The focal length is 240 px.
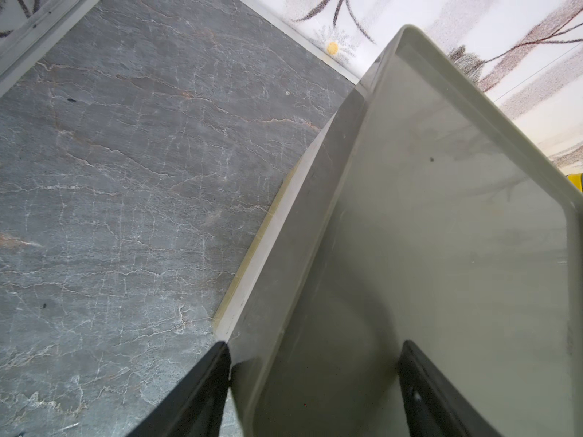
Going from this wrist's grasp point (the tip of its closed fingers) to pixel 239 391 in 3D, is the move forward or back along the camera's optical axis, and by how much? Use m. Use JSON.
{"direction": "back", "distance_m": 0.017}

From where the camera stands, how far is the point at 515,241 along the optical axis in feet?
0.442

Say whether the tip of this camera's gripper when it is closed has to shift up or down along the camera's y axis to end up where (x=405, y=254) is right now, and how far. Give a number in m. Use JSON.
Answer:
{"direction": "up", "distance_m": 0.035}

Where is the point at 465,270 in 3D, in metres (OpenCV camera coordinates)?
(0.088, 0.025, 0.116)

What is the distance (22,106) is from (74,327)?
0.199m

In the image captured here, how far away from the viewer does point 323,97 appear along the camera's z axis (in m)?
0.382

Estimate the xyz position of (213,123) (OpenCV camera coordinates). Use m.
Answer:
(-0.094, -0.110, 0.309)

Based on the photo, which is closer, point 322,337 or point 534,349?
point 322,337

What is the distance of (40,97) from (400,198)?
1.121 feet

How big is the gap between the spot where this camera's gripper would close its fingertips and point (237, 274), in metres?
0.196

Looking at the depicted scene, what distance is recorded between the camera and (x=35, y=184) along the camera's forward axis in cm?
23.9

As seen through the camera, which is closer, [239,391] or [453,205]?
[239,391]

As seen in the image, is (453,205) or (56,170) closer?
(453,205)

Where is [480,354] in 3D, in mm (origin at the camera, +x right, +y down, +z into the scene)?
(90, 61, 109)

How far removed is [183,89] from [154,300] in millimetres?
229

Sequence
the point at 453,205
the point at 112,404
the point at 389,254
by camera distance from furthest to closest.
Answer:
the point at 112,404 → the point at 453,205 → the point at 389,254

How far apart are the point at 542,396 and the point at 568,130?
1.743 feet

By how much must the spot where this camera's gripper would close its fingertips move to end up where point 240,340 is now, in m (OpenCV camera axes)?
(-0.027, -0.006, 0.001)

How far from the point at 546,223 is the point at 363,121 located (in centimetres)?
15.5

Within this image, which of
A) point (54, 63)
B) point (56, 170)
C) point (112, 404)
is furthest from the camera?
point (54, 63)

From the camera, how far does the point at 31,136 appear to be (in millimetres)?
246

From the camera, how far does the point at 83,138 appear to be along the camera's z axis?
0.852 feet

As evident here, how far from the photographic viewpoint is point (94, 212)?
0.817ft

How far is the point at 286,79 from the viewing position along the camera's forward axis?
365mm

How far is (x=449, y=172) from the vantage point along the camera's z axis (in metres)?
0.126

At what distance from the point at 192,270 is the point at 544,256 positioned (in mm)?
292

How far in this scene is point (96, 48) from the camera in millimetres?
284
